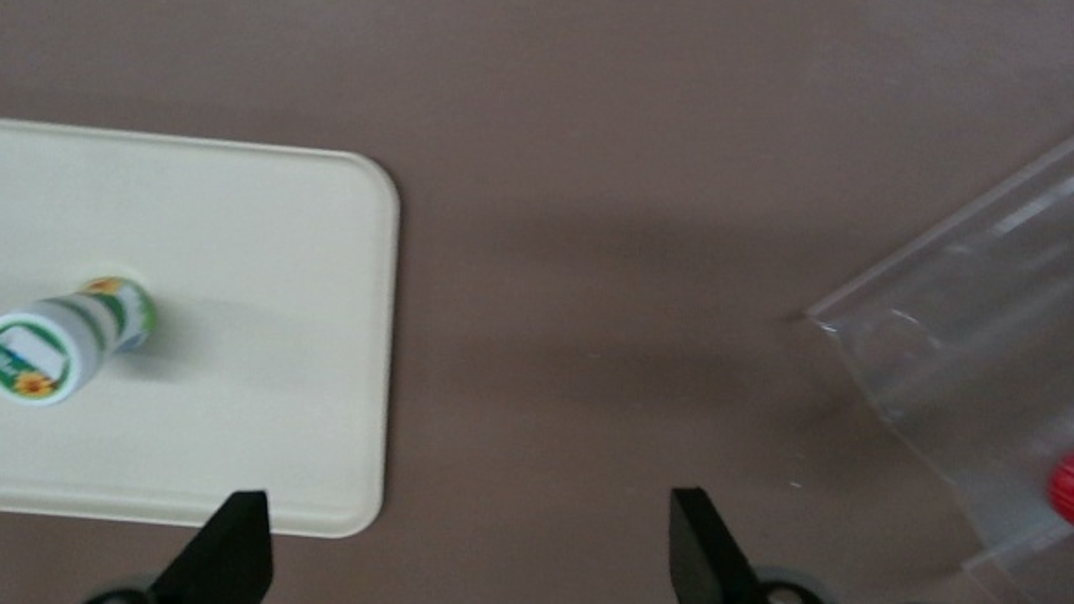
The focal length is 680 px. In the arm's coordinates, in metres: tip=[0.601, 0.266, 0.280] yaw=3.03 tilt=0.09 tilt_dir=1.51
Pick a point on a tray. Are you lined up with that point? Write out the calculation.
Tray: pixel (278, 363)
Going straight down, the gripper lands at: (500, 245)
Error right in the image ≈ -0.150 m
Error up in the image ≈ -0.076 m
Image right, in the arm's axes = (cos(yaw), sin(yaw)) = (cos(3.03), sin(3.03)) = (-0.994, 0.111)
Image up, in the arm's axes = (-sin(yaw), cos(yaw)) = (-0.111, -0.994)
Move = error right × image right + error up × image up = -0.150 × (-0.994, 0.111) + (-0.076) × (-0.111, -0.994) = (0.158, 0.059) m
Target = tip + move = (0.601, 0.266) + (0.158, 0.059) = (0.759, 0.325) m
Distance to move = √(0.158² + 0.059²) = 0.169 m
Lined up (within 0.02 m)? 0.169 ≥ 0.02, so no
